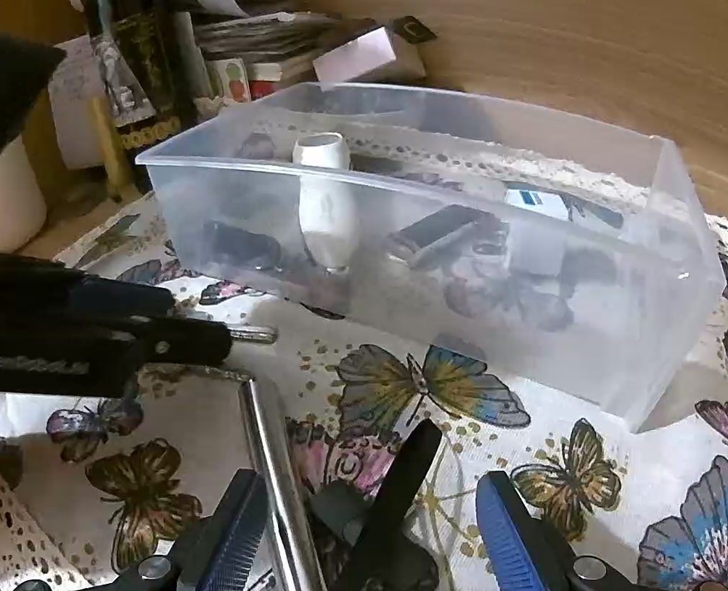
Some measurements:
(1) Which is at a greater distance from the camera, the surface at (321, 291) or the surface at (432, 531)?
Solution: The surface at (321, 291)
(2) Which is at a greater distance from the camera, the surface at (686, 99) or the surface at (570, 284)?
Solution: The surface at (686, 99)
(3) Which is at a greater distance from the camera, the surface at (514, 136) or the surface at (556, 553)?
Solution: The surface at (514, 136)
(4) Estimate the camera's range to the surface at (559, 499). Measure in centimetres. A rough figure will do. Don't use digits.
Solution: Thirteen centimetres
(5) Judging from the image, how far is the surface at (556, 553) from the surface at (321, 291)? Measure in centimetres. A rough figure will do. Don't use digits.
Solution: Sixteen centimetres
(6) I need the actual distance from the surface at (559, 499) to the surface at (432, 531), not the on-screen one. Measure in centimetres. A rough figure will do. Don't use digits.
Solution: Five centimetres
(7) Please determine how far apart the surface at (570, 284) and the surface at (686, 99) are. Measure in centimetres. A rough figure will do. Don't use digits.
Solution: Thirty centimetres
